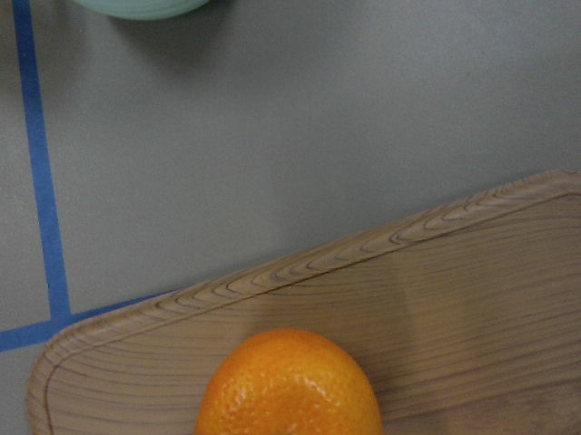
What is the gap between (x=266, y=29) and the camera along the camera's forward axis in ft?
0.794

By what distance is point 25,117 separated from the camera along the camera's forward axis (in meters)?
0.235

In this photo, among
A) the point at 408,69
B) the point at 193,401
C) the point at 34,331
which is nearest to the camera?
the point at 193,401

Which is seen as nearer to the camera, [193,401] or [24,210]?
[193,401]

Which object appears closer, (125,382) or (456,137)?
(125,382)

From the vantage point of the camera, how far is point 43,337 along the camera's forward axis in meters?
0.209

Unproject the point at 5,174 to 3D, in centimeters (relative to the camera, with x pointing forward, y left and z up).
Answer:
(22.8, 15.4, 2.5)

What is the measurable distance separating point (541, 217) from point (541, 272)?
2.7cm

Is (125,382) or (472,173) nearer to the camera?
(125,382)

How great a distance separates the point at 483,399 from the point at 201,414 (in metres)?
0.124

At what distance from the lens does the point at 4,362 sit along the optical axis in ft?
0.679

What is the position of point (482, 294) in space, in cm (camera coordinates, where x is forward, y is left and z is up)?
(19.8, -9.0, -3.5)

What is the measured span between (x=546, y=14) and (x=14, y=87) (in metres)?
0.305

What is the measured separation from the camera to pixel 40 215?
223mm

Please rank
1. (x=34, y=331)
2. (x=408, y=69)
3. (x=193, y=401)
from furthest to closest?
1. (x=408, y=69)
2. (x=34, y=331)
3. (x=193, y=401)

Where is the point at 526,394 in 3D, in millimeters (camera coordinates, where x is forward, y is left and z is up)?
(188, -105, -78)

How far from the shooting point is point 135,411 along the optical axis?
18.9 centimetres

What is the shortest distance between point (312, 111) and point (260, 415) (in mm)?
155

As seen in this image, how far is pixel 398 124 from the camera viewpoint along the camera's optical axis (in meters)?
0.227

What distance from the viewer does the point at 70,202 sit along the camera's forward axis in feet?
0.733

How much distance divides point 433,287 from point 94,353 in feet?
0.527

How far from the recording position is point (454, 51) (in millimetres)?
235

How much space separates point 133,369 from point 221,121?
132mm
